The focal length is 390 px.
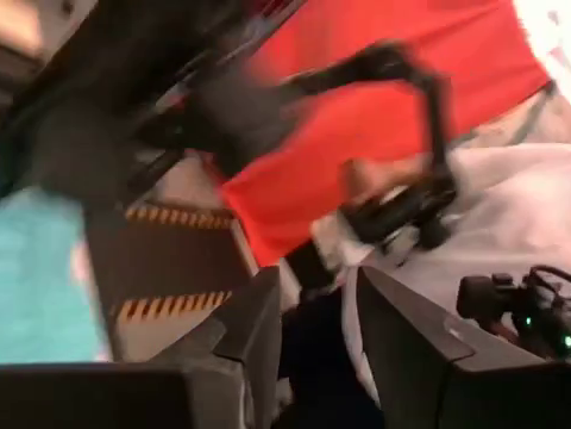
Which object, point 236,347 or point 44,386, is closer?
point 44,386

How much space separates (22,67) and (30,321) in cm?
33.4

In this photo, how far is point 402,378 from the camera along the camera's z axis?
0.243 feet

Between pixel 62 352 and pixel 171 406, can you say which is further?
pixel 62 352

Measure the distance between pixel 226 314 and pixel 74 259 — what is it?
42.1 cm

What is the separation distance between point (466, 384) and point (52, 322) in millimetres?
416

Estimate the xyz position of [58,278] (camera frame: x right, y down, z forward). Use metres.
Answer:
(-0.239, 0.067, 0.401)

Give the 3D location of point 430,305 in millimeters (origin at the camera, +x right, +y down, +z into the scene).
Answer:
(30, 19, 80)

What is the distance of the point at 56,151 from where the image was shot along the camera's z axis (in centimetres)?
23.2

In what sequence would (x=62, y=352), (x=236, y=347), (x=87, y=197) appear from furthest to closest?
(x=62, y=352) > (x=87, y=197) > (x=236, y=347)

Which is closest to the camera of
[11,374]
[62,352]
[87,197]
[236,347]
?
[11,374]

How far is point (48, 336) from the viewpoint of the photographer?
361 mm

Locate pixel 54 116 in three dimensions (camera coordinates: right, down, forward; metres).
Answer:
(-0.134, -0.057, 0.221)

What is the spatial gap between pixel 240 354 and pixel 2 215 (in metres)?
0.44

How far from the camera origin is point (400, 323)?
0.243 ft

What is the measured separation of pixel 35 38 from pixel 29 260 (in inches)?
13.23

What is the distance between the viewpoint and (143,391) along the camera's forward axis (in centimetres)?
3.5

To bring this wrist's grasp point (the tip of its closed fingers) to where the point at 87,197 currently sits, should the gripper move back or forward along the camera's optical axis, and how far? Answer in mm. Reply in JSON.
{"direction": "forward", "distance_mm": 140}

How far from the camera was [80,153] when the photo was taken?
9.17 inches

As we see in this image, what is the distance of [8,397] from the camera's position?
1.41 inches

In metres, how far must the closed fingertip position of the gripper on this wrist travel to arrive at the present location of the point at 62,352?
0.36

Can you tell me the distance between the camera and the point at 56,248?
1.375 feet

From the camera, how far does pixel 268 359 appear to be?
7.9 cm

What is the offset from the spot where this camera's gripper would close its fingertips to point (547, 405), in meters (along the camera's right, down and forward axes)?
(0.017, -0.001, -0.071)

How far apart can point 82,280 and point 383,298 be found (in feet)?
1.39
